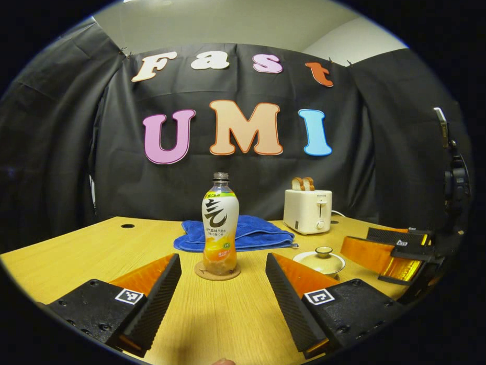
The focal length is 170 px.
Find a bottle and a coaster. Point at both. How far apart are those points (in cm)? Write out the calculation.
Bottle: at (219, 200), depth ~ 23.9 cm
Coaster: at (201, 271), depth ~ 26.4 cm
Difference across the image ~ 15.7 cm
Depth difference = 26.4 - 23.9 = 2.5 cm
Total distance = sqrt(difference across the image**2 + depth difference**2) = sqrt(15.7**2 + 2.5**2) = 15.9 cm
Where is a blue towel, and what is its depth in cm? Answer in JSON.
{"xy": [259, 234], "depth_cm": 41.0}
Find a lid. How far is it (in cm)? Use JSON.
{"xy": [319, 260], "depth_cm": 19.6}
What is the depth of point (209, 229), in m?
0.25
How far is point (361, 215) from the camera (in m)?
0.65
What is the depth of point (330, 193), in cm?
45.2
